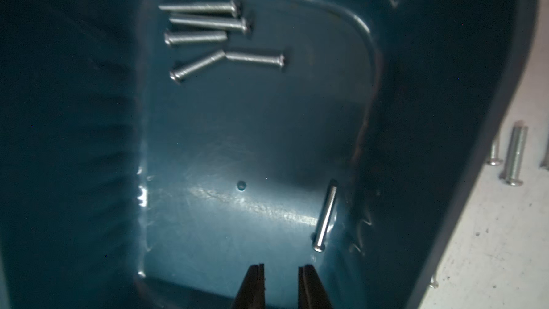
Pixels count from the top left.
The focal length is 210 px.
From the look of it, the lone screw is fourteen centimetres from the camera.
Horizontally, the lone screw is offset from the gripper to the right.
